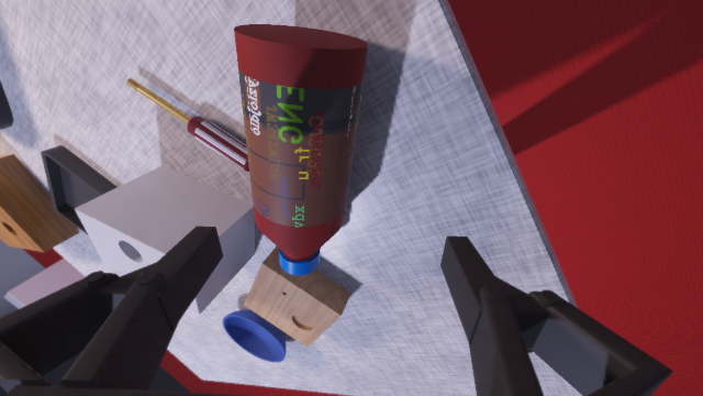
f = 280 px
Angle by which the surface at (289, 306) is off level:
0°
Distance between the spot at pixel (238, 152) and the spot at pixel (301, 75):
0.112 m
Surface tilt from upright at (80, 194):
90°
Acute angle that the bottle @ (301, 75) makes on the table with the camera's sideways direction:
83°
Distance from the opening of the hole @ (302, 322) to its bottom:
0.003 m
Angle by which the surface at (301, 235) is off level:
29°
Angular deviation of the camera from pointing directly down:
39°
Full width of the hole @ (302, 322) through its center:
0.023 m
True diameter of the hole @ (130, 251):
0.022 m
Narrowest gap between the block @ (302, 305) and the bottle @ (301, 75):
0.036 m
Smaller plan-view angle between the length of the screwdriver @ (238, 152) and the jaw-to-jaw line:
26°
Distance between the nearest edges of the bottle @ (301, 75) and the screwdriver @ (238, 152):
0.022 m
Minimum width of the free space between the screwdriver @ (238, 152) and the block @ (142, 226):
0.043 m
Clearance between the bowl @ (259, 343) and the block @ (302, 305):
0.023 m
